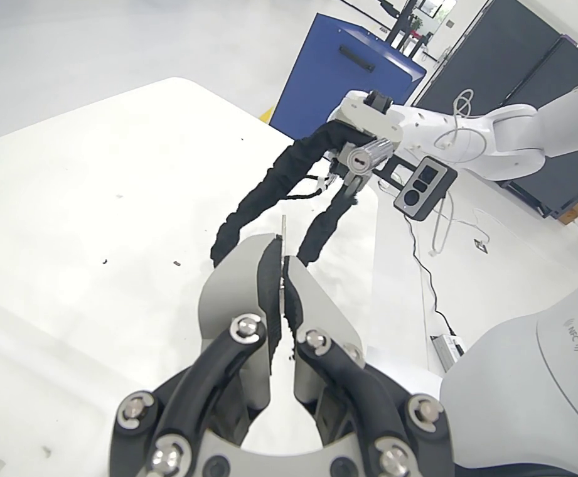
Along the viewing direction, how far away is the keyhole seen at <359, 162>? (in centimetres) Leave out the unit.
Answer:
22.8
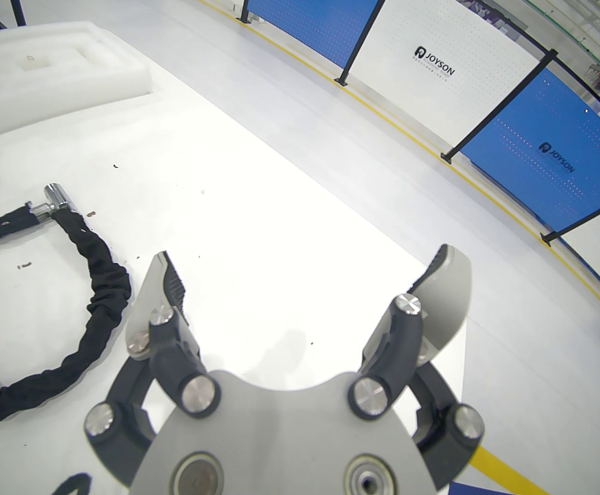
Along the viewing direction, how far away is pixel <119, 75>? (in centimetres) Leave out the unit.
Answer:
33.6
